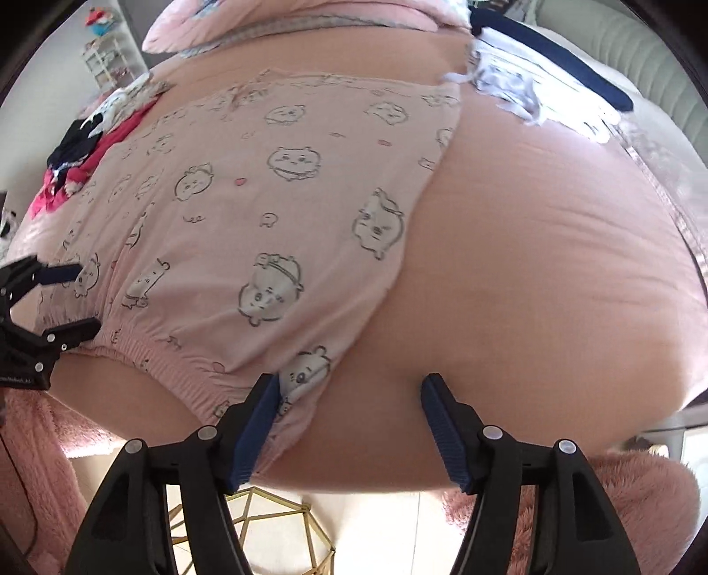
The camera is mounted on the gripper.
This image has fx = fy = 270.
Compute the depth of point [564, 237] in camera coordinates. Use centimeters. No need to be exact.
About 14 cm
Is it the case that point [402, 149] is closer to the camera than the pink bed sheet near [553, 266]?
No
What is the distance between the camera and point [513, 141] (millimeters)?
About 177 mm
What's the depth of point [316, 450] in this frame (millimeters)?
About 104 mm
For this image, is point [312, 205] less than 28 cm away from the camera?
Yes
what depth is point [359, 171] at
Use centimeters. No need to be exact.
About 16 cm
